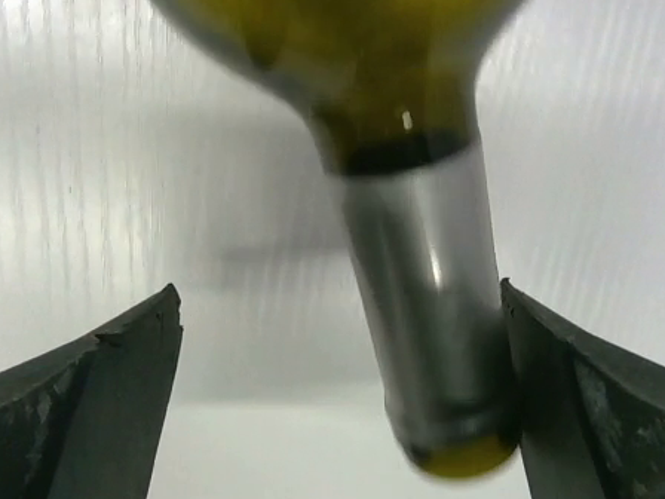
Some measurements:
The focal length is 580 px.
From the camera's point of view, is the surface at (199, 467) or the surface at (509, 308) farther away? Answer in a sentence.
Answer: From the camera's viewpoint, the farther of the surface at (509, 308) and the surface at (199, 467) is the surface at (199, 467).
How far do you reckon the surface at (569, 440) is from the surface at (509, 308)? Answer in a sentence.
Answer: Measured point to point, the surface at (569, 440) and the surface at (509, 308) are 1.6 in apart.
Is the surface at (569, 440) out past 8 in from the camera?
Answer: No
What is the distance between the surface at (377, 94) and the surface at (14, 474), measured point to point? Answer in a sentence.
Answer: The distance of the surface at (377, 94) from the surface at (14, 474) is about 3.4 in.
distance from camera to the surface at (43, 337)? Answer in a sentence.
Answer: Measured from the camera, the surface at (43, 337) is 7.0 in away.
